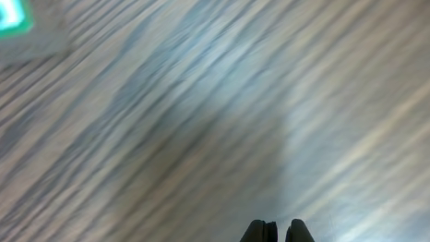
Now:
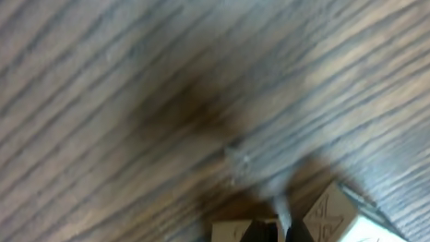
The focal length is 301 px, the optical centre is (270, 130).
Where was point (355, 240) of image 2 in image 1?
out of view
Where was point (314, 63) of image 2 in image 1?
[299, 208]
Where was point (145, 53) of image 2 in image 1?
[173, 220]
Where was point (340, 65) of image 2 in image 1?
[319, 206]
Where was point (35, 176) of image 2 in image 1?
out of view
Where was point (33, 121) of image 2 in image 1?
out of view
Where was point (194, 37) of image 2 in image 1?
[208, 203]
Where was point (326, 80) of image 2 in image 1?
[310, 220]
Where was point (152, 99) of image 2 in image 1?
out of view
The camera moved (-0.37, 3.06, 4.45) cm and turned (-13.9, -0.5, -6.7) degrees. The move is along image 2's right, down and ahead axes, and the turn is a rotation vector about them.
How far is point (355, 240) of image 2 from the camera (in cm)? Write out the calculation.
Same point in image 1: out of view, so can't triangulate
Depth by eye ≈ 10.9 cm
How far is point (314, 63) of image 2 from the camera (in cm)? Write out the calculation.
Same point in image 1: (299, 208)
Lens distortion: small
Corrected for the turn = (299, 208) rotated by (13.9, 0.5, 6.7) degrees = (296, 136)
Parallax in y = 136 - 63 = 73 px
Pixels from centre = 136 - 130 = 6 px
Depth = (focal length × move down - pixels from centre × move ahead) / parallax = (301 × 3.06 - 6 × 4.45) / 73 = (921.06 - 26.7) / 73 = 894.36 / 73 = 12.3 cm
